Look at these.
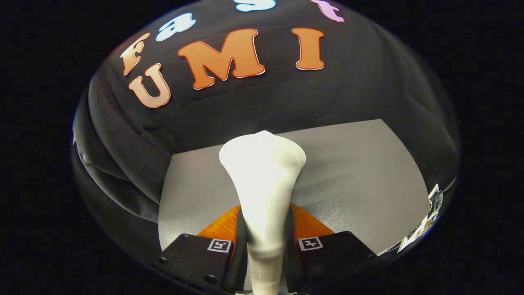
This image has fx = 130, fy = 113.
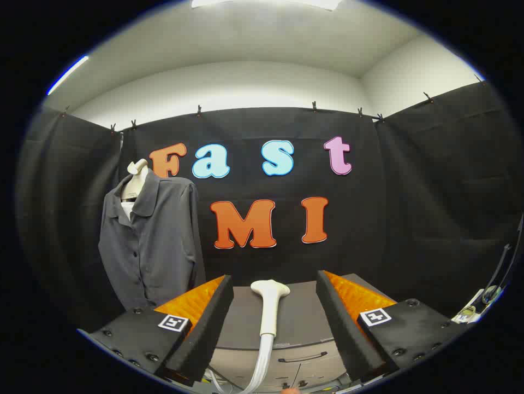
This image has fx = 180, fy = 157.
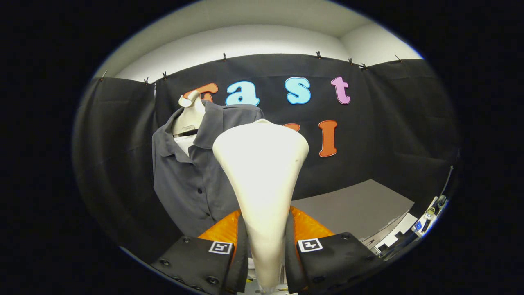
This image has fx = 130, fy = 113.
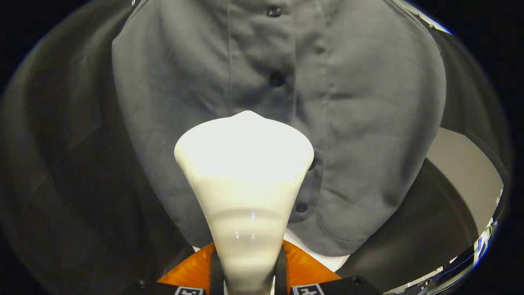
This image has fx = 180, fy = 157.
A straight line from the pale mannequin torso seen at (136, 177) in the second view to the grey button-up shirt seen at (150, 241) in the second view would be 25.9cm long.
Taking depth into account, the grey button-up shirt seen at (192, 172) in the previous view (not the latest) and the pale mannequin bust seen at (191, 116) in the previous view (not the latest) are 18.7cm apart.
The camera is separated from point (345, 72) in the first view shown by 63.7cm.
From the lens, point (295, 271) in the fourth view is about 8.8cm away.
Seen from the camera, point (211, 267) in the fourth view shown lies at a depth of 8.9cm.
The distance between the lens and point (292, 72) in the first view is 63.8cm.
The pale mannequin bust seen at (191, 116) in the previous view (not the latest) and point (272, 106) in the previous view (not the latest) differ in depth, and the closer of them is the pale mannequin bust seen at (191, 116) in the previous view (not the latest).
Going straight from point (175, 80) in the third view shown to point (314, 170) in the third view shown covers 156.1cm.
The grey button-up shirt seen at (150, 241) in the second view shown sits 42.2cm from the camera.
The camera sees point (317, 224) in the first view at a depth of 9.5cm.
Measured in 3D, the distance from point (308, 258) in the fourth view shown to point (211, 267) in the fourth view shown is 7.1cm.
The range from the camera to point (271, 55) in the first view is 53.2cm.
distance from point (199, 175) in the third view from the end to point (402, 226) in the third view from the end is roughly 155.8cm
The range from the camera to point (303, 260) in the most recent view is 10.2cm.
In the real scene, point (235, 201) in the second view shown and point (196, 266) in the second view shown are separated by 70.9cm, point to point.
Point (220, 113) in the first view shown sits 78.7cm from the camera.
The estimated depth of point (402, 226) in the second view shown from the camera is 101.9cm.
